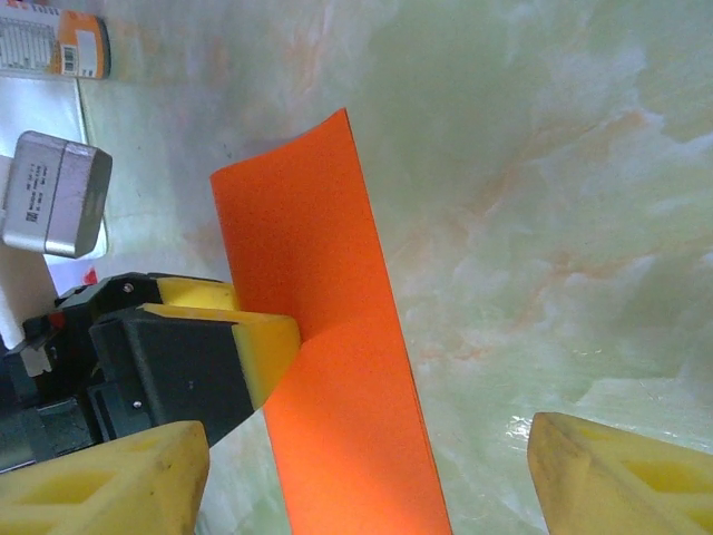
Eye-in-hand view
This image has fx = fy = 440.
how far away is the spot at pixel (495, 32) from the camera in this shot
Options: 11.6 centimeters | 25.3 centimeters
11.6 centimeters

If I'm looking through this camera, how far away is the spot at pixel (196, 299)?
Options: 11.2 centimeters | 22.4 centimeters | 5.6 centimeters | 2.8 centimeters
22.4 centimeters

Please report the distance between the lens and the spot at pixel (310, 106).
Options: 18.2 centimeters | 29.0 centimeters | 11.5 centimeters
18.2 centimeters

